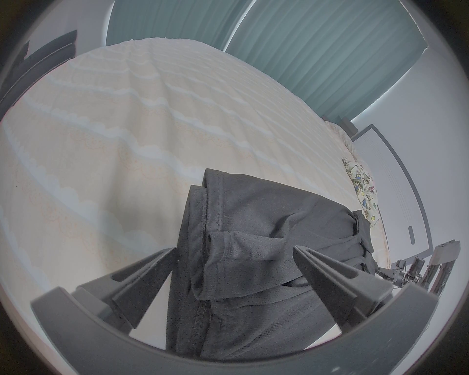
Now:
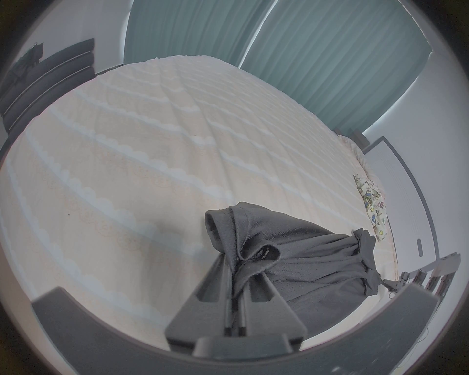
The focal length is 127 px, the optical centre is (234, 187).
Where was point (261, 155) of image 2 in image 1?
[228, 119]
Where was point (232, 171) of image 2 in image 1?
[184, 131]
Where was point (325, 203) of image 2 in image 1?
[311, 180]
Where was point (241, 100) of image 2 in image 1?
[216, 73]
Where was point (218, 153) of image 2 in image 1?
[169, 112]
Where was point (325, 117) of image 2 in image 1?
[312, 104]
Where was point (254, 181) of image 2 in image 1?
[214, 144]
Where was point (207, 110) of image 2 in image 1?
[170, 77]
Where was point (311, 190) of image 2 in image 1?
[294, 163]
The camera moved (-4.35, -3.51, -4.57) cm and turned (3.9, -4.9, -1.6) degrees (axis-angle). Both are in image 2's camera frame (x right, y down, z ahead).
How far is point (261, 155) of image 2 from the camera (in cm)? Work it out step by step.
In image 1: (228, 119)
Lens distortion: too large to triangulate
Depth ≈ 24.7 cm
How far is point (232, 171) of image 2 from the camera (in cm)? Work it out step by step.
In image 1: (184, 131)
Lens distortion: too large to triangulate
Depth ≈ 19.5 cm
